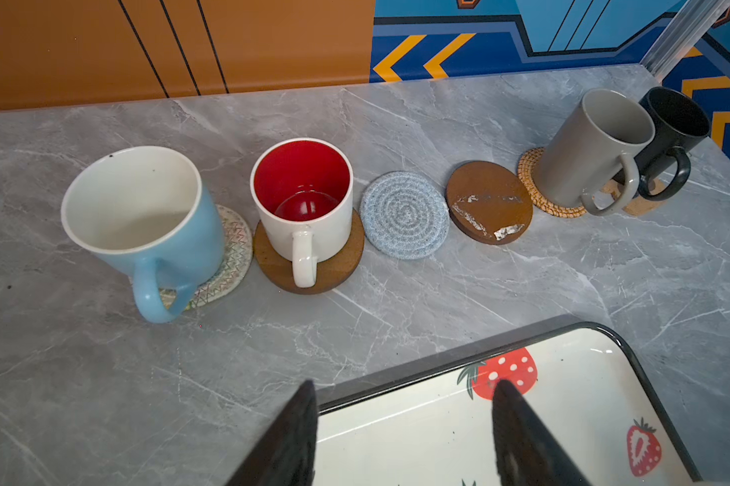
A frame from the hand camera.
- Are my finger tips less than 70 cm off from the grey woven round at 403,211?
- yes
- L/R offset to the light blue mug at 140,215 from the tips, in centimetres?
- 22.1 cm to the left, more or less.
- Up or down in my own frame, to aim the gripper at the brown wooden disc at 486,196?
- Move down.
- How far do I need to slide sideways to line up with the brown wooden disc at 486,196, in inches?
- 4.0 in to the right, approximately.
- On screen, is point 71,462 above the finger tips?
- No.
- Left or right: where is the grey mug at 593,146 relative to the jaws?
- I'm going with right.
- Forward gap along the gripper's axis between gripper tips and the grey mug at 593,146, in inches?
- I'd say 10.9 in.
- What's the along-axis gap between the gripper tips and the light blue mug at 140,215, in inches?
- Estimated 7.6 in.
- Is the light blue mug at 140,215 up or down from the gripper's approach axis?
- It's down in the gripper's frame.
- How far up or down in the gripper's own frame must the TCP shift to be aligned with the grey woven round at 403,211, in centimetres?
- You'd move 8.8 cm down.
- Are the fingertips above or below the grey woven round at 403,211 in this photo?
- The fingertips appear below the grey woven round at 403,211 in the photo.
